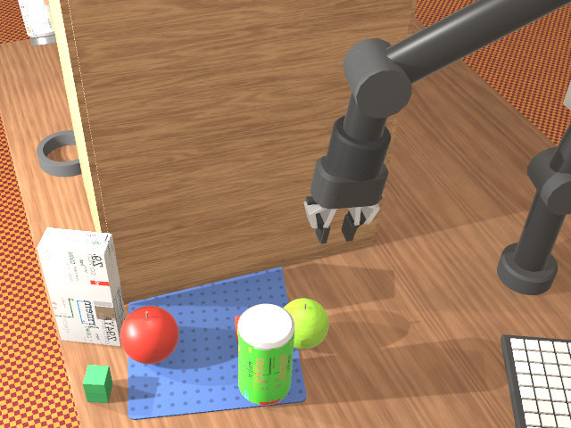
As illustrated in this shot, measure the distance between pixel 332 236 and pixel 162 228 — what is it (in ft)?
0.852

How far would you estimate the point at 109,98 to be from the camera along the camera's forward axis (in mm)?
816

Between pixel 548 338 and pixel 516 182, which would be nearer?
pixel 548 338

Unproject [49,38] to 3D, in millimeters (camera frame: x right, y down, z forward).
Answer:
(-405, -301, 1290)

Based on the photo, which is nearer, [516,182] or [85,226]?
[85,226]

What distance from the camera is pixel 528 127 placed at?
4.538 feet

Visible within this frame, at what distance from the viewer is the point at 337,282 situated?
1.085m

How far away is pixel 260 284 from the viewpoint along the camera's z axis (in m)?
1.073

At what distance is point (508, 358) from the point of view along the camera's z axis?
0.979 m

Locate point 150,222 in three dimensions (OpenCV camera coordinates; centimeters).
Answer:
(-17.2, 1.1, 95.5)

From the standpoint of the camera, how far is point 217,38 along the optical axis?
81.4 cm

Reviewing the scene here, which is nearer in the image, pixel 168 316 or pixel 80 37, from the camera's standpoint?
pixel 80 37

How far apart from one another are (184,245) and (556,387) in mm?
510

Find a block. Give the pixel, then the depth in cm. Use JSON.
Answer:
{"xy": [97, 383], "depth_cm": 89.8}

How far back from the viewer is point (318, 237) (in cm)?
97.3

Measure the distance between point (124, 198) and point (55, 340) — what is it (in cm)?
121.7

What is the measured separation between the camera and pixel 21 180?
4.013 feet

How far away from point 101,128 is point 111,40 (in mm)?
109
